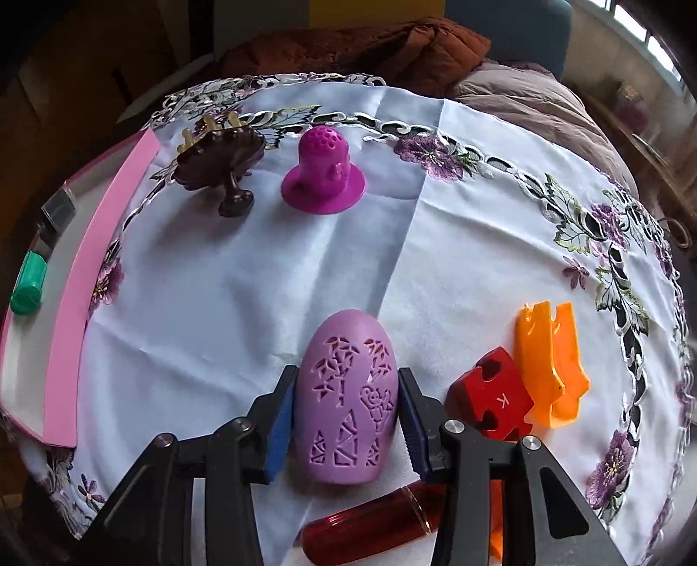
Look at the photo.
How far off is the purple egg at pixel 346,401 from whoever took this picture, in meters? Just the number.
0.094

Estimate the purple egg at pixel 346,401's real width, not how big it looks in the image. (in meters) Just the number.
0.041

